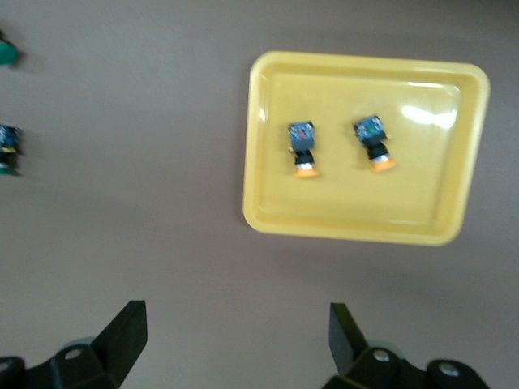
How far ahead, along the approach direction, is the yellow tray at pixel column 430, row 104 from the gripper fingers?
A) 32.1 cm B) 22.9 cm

A) 32.1 cm

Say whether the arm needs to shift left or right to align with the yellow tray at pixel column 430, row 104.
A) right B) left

A) right

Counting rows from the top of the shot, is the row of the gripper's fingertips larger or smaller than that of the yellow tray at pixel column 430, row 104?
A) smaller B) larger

B) larger

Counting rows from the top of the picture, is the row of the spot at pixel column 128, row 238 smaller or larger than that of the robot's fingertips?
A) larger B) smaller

B) smaller

